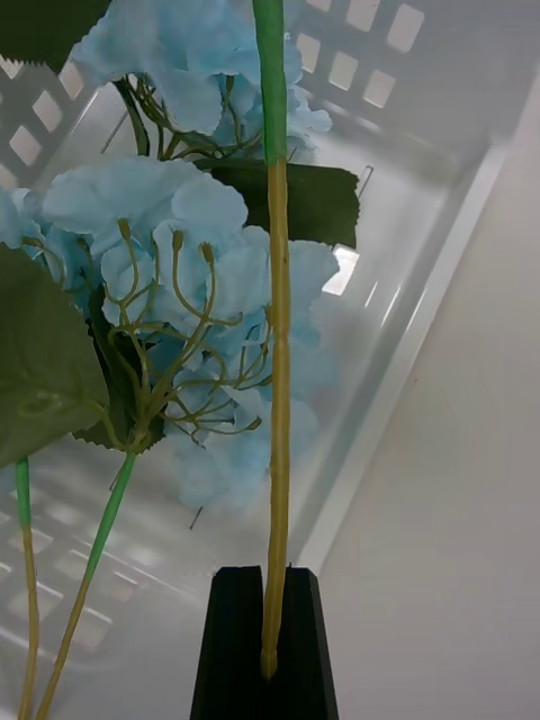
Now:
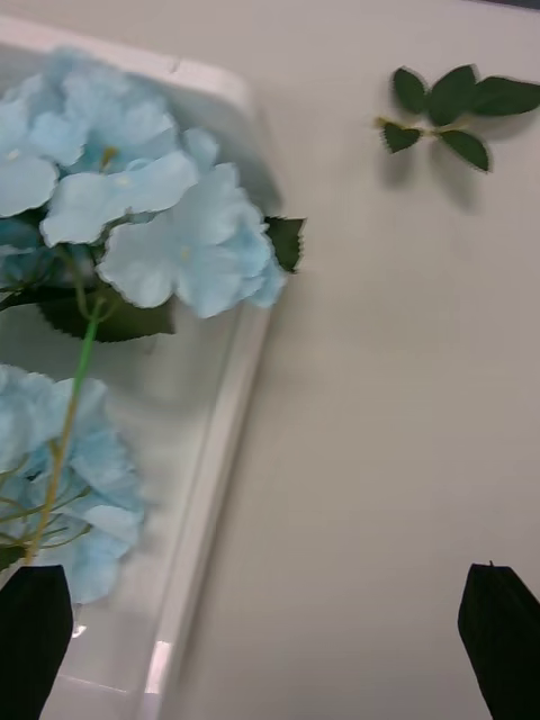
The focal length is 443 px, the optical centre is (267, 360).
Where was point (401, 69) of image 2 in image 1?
out of view
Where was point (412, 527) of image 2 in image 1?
out of view
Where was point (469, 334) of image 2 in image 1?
out of view
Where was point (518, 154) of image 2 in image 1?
out of view
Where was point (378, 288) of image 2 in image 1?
out of view
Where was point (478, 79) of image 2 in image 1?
out of view
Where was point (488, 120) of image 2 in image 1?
out of view
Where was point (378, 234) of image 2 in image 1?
out of view
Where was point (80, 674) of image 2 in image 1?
[189, 591]
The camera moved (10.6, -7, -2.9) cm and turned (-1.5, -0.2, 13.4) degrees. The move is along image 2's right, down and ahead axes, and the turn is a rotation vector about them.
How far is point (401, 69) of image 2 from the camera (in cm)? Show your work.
Match in image 1: out of view, so can't triangulate
Depth ≈ 34.1 cm
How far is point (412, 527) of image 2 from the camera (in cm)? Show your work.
Match in image 1: out of view, so can't triangulate
Depth ≈ 30.1 cm
